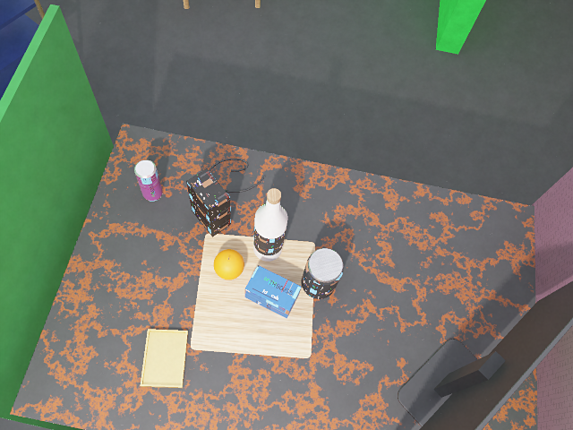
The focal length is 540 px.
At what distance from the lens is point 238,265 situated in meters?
1.33

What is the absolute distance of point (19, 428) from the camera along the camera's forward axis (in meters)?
1.98

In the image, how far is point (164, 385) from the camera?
4.099 feet

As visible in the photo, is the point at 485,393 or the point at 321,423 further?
the point at 321,423

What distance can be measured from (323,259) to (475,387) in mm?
421

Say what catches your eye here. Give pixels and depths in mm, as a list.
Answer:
- jar (321, 273): 1258 mm
- can (149, 180): 1356 mm
- tray (164, 358): 1285 mm
- bottle (269, 227): 1232 mm

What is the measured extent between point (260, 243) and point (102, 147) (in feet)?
2.07

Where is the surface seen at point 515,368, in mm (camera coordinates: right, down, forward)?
(402, 270, 957)

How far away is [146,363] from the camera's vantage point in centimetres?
127.7

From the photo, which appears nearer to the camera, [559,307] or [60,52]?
[559,307]

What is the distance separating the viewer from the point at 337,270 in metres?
1.26

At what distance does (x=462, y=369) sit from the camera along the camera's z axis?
1202 mm

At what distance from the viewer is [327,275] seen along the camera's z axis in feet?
4.12

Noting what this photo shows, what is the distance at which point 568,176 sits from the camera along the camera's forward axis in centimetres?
138.3

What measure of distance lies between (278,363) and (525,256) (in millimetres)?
729

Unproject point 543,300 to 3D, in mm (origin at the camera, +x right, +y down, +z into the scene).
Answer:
(605, 201, 1280)

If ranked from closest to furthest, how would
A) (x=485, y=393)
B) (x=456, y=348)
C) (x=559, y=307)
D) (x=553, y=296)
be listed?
(x=485, y=393), (x=559, y=307), (x=553, y=296), (x=456, y=348)

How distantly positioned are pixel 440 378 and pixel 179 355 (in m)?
0.62
